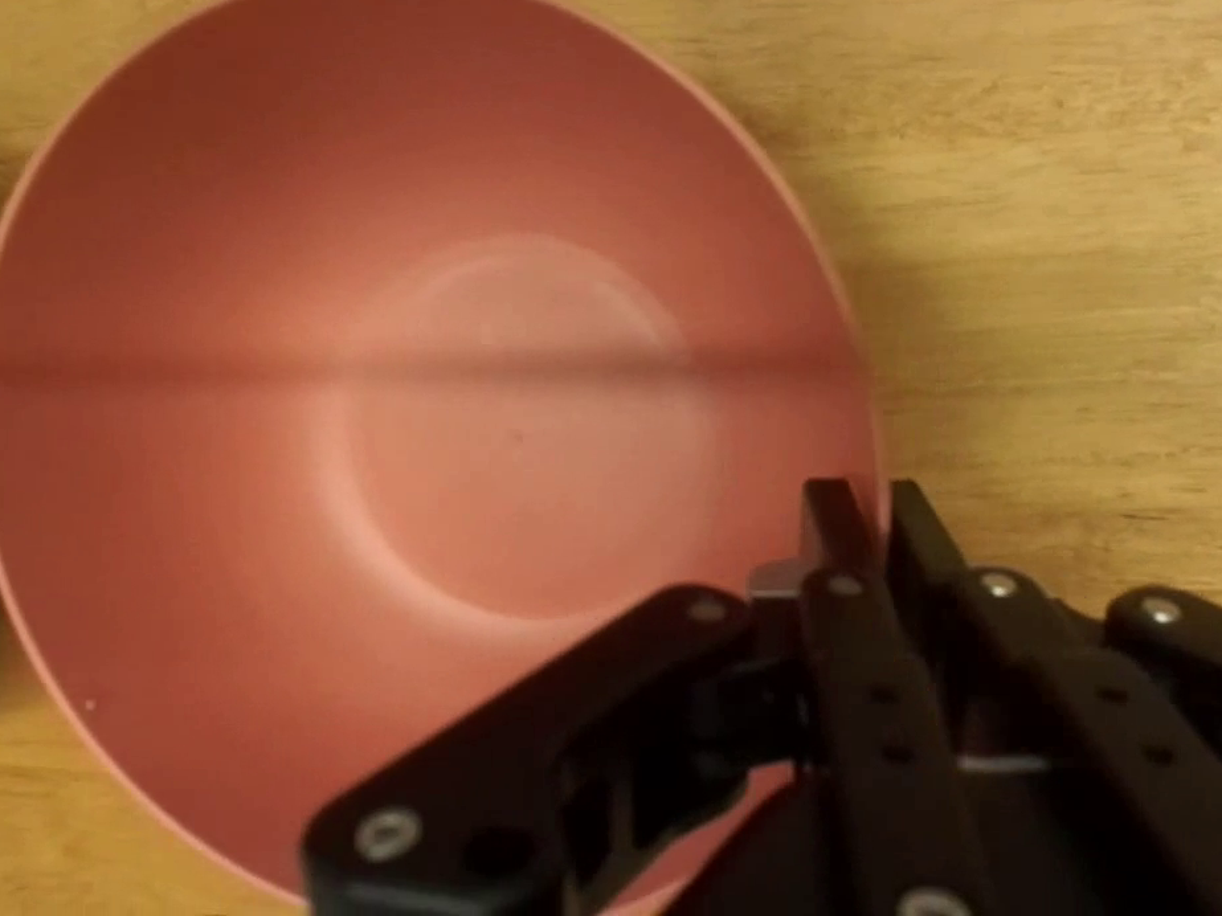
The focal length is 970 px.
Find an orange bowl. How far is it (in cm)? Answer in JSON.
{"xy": [420, 384], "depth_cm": 21.8}
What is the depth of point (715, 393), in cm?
20.5
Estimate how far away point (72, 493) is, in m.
0.18
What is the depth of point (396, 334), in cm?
21.6
